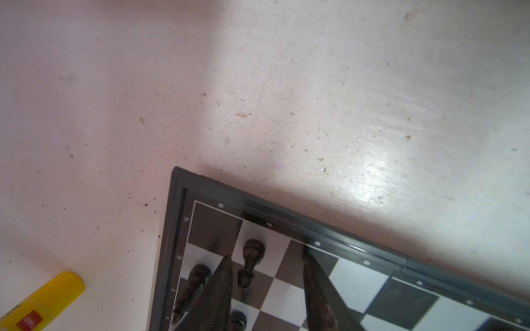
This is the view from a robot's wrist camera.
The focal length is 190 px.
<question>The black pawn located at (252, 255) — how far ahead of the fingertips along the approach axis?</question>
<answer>0.6 cm.</answer>
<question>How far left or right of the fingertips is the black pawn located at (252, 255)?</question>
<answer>Left 0.7 cm.</answer>
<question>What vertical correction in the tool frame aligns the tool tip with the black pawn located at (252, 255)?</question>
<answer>Up 0.3 cm.</answer>
